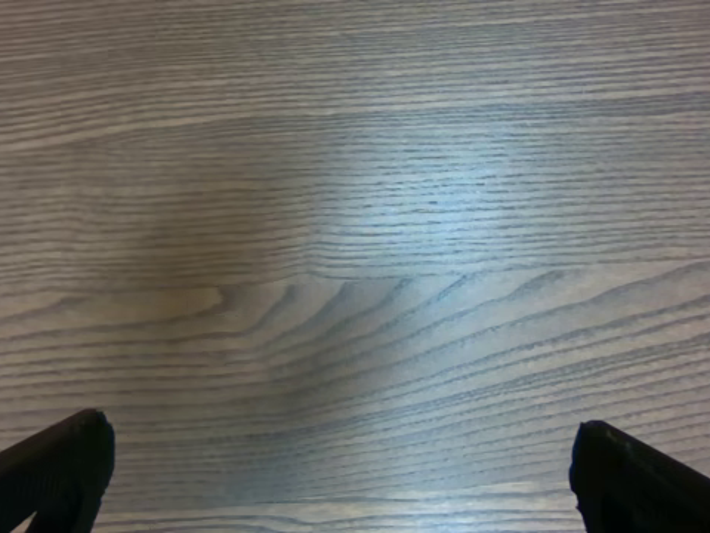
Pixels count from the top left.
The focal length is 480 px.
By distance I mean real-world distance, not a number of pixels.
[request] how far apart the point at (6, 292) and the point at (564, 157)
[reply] 12.2 inches.
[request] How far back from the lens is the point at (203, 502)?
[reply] 10.4 inches.
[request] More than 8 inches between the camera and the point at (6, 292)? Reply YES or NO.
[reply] YES.
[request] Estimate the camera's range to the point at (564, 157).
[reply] 10.3 inches.
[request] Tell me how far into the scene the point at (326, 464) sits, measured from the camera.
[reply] 10.4 inches.
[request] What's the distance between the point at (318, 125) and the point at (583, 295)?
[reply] 6.8 inches.
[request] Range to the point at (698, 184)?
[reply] 10.4 inches.
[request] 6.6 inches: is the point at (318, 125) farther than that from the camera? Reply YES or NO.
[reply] YES.
